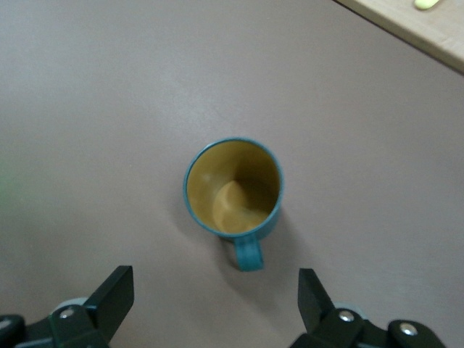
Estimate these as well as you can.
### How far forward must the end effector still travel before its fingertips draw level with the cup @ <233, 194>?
15.7 centimetres.

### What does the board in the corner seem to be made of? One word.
Wood.

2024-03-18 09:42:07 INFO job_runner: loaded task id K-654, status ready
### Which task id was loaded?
The task id loaded was K-654.

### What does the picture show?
A blue mug with a yellow inside stands on a plain greyish surface, with two black gripper fingers at the bottom edge and part of a pale board in the top right corner.

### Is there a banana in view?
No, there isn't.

